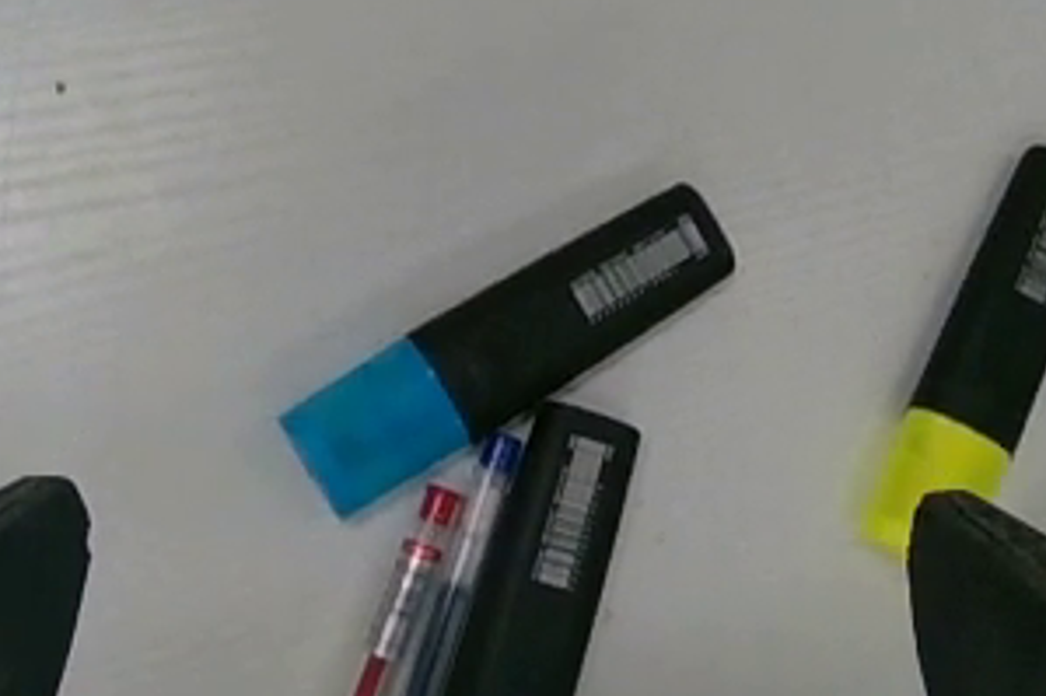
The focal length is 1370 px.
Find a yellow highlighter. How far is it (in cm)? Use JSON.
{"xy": [977, 389], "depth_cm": 31.1}
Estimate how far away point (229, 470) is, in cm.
29.0
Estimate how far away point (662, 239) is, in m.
0.301
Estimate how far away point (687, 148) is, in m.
0.316
